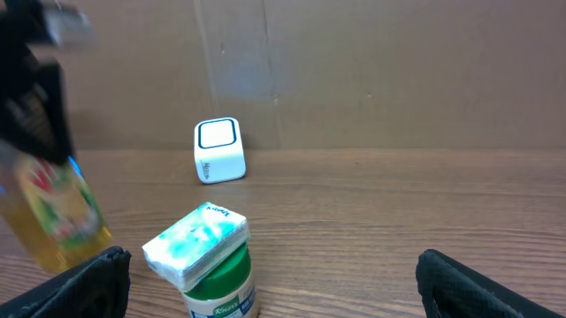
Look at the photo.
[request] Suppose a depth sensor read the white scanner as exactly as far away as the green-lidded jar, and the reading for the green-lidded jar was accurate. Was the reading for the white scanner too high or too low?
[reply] too low
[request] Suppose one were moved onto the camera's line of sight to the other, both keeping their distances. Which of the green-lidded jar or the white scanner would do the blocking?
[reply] the green-lidded jar
